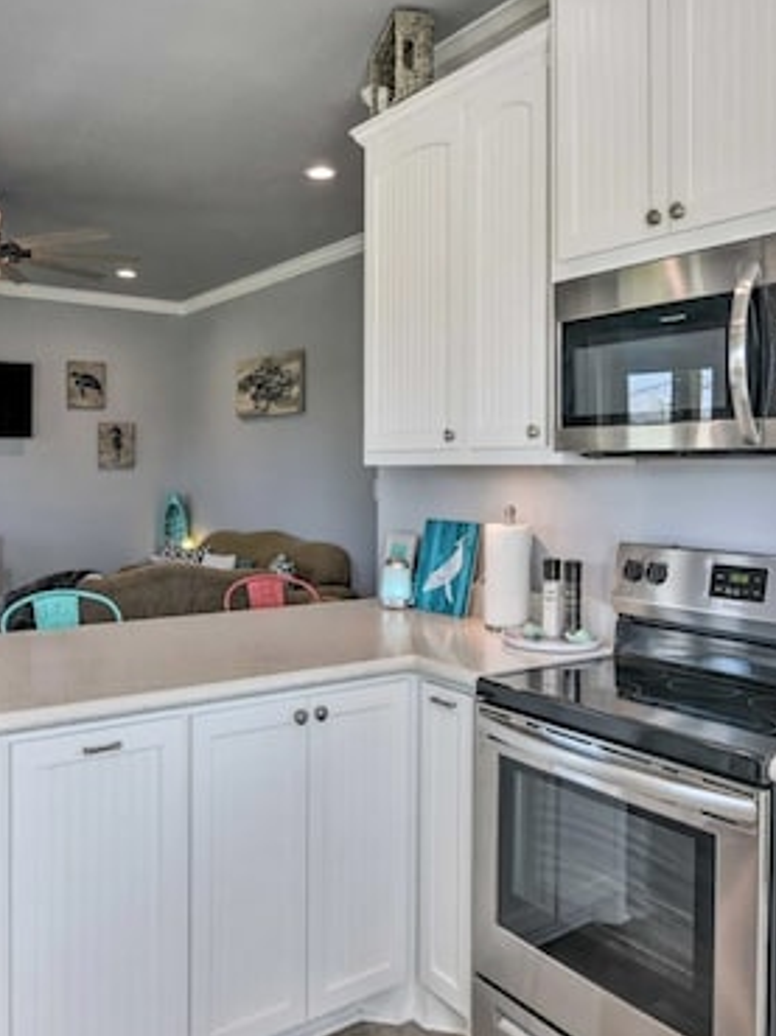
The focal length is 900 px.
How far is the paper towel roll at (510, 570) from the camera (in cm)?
255.7
